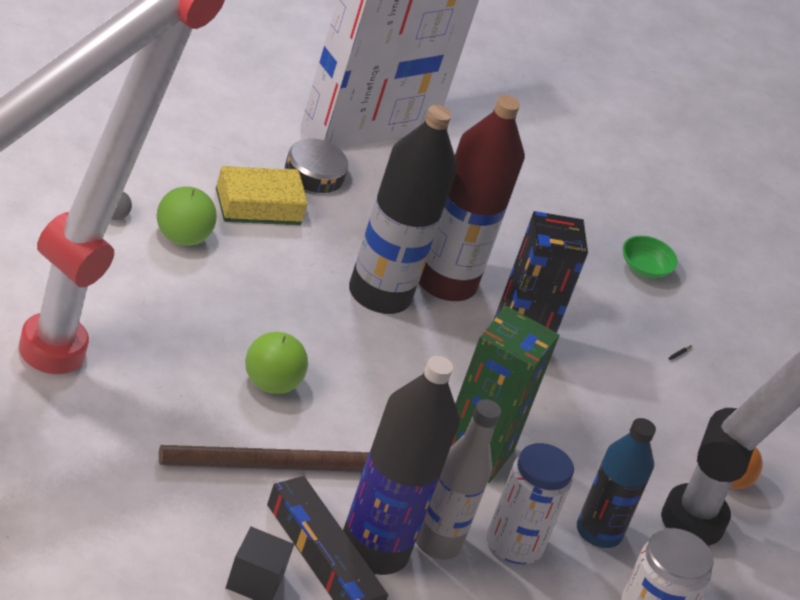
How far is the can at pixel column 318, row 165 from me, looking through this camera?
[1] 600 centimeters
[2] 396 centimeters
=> 2
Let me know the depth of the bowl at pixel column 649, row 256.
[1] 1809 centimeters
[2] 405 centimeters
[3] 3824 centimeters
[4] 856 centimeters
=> 2
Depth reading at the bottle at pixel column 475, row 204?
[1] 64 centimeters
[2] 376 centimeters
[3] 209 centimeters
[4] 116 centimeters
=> 2
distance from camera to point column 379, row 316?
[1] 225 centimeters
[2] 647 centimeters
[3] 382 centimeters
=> 3
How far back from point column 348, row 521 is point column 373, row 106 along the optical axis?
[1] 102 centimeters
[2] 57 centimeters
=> 2
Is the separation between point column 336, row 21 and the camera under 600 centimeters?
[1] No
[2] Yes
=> 2
